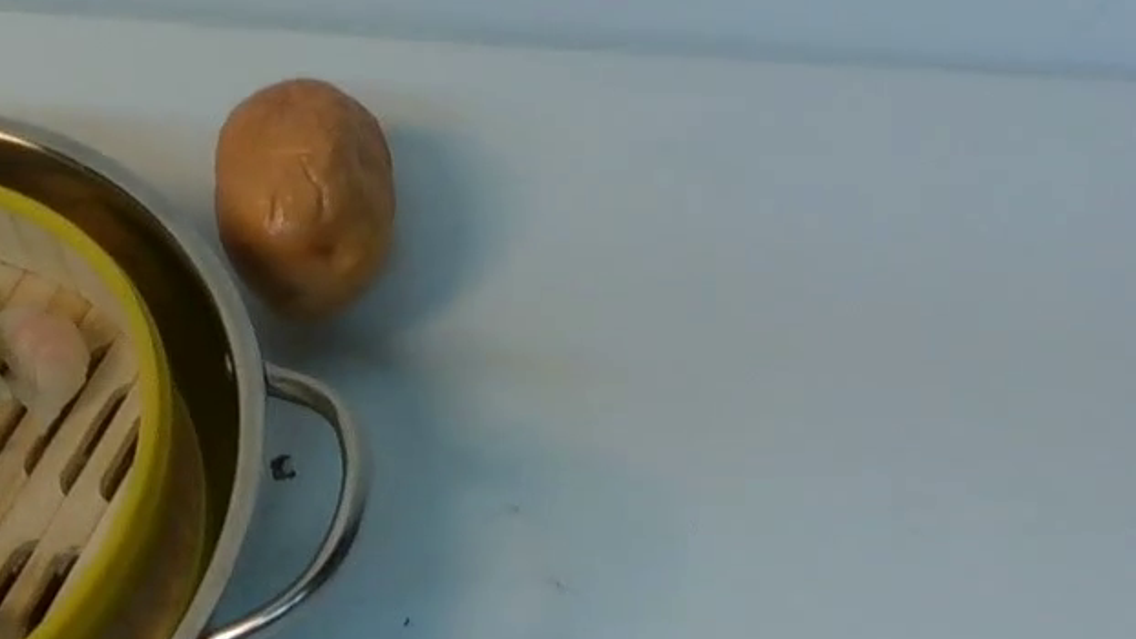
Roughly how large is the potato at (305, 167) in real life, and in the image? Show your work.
Physical size ≈ 8.2 cm
Edge pixels: (305, 79), (305, 320)
Apparent size = 320 − 79 = 241 px
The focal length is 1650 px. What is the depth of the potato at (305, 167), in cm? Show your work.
Depth = focal length × physical size / apparent size = 1650 × 8.2 / 241 = 56.1 cm
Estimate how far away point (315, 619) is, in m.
0.523
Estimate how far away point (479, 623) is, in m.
0.519
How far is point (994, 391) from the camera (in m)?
0.553
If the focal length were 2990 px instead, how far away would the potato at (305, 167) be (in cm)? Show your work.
Depth = focal length × physical size / apparent size = 2990 × 8.2 / 241 = 101.7 cm
